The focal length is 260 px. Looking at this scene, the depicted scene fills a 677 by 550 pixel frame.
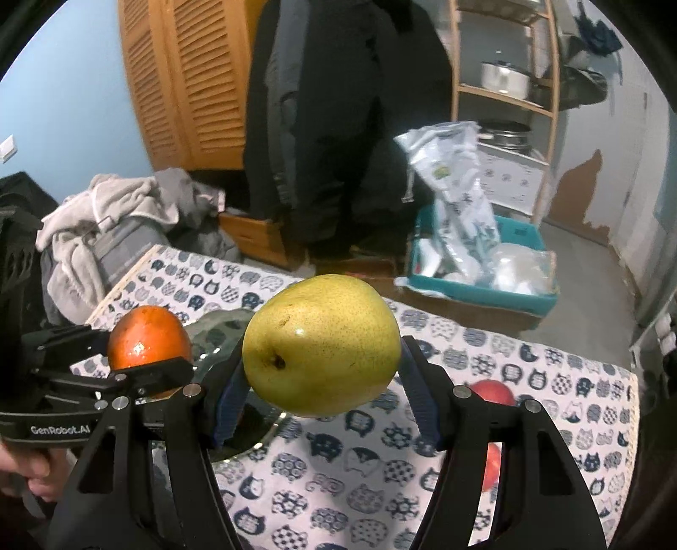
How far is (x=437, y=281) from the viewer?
18.64 inches

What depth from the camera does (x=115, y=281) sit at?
519 millimetres

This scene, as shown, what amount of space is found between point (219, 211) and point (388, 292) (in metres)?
0.739

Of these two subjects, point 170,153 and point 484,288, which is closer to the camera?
point 484,288

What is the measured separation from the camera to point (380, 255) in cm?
85.0

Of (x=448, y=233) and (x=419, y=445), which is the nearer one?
(x=419, y=445)

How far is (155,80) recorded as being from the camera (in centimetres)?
63.2

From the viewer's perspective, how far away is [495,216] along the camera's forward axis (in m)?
0.584

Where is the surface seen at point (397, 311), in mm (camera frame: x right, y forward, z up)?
(107, 391, -57)

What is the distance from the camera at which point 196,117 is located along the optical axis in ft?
2.297

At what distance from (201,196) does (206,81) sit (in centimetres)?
43.1

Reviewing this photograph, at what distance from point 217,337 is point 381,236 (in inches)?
20.46

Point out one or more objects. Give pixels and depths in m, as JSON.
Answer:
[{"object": "yellow-green pear", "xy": [322, 343], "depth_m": 0.081}]

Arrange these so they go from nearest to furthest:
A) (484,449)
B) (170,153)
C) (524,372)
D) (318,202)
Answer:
1. (484,449)
2. (524,372)
3. (318,202)
4. (170,153)

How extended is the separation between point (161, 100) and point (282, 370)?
1124 mm

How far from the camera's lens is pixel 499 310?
1.501 ft

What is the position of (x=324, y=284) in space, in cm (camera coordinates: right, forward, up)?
(-0.1, 10.0, -0.4)

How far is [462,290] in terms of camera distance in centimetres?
46.2
